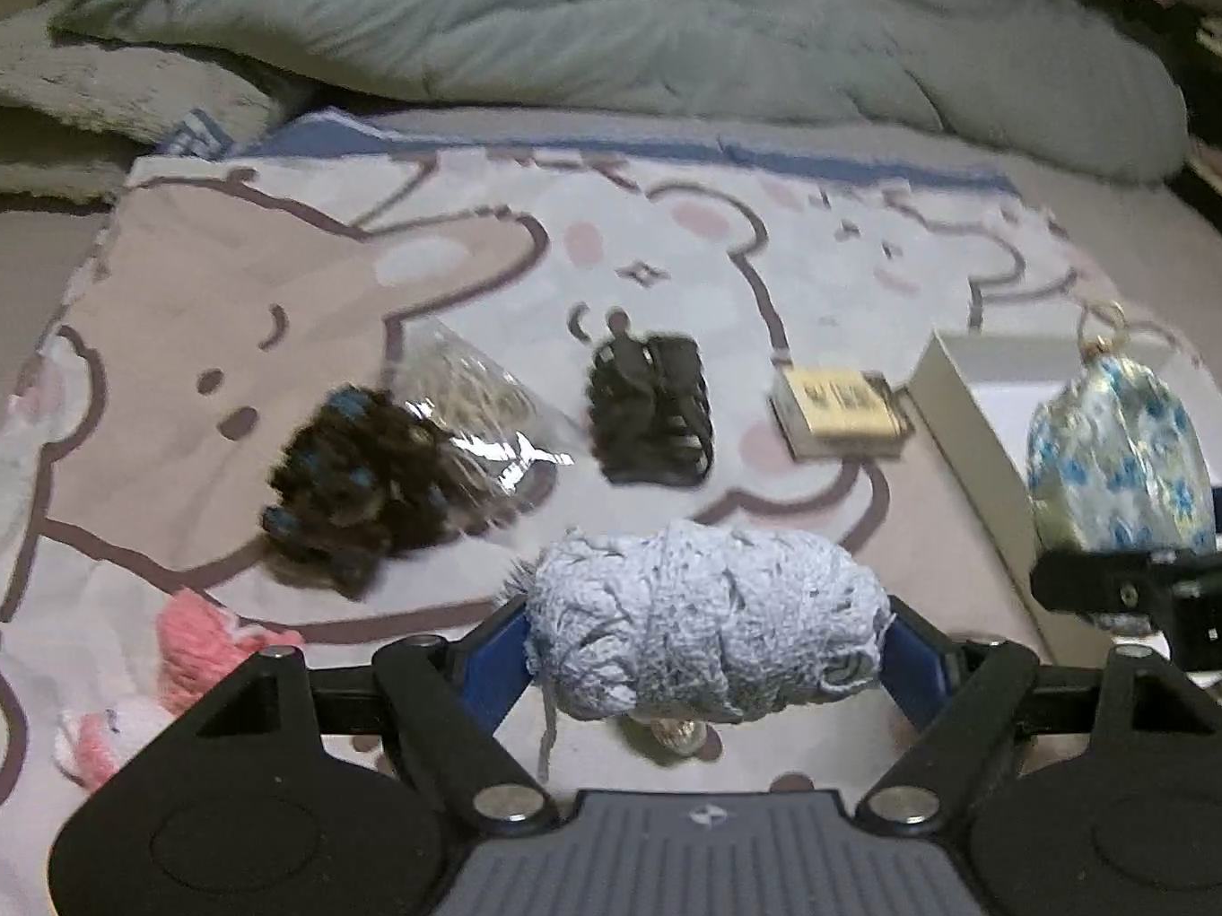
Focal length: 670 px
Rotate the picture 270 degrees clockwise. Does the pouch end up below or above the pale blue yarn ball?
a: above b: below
a
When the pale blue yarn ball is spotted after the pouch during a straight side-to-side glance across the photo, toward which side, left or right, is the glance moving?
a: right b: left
b
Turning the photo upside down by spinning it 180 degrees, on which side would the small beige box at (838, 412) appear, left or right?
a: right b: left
b
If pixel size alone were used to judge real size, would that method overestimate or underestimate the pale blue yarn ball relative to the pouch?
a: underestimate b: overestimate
b
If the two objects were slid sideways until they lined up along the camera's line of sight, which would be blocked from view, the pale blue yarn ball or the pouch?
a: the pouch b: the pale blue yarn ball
a
